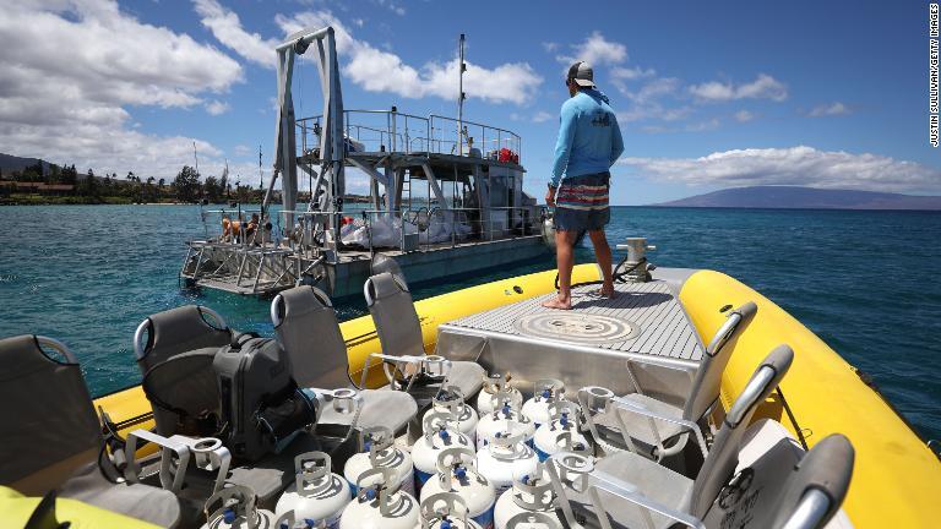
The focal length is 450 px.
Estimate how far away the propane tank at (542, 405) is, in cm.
283.6
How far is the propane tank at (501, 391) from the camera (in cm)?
310.0
